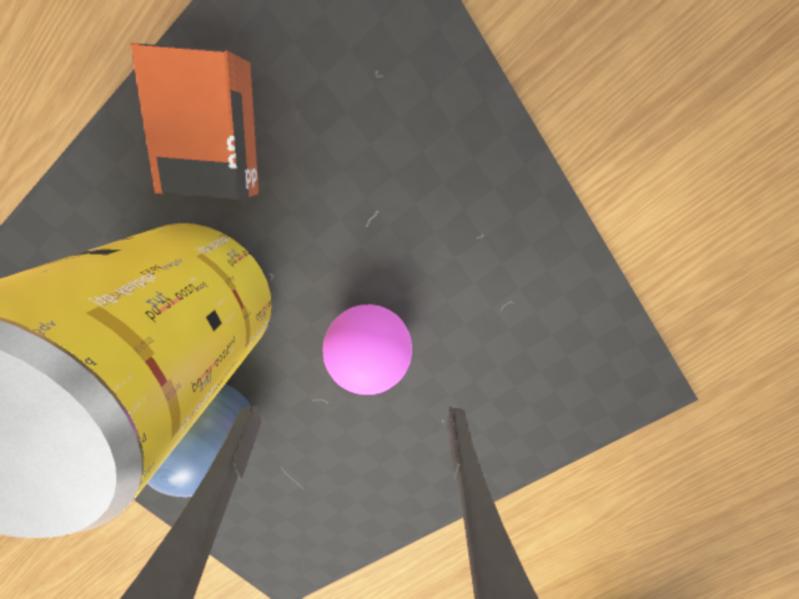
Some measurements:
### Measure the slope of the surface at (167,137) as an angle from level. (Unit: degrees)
0

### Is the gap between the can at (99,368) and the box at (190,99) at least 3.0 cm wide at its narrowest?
no

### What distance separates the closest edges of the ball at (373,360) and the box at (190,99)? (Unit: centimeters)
6.6

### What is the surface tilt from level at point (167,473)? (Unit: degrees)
8

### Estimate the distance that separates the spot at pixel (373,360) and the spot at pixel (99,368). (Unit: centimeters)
9.4

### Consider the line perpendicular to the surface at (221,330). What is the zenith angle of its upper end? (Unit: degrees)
90

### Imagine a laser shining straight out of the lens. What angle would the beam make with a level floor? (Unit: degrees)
68

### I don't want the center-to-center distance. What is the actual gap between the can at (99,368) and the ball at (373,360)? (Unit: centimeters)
3.2

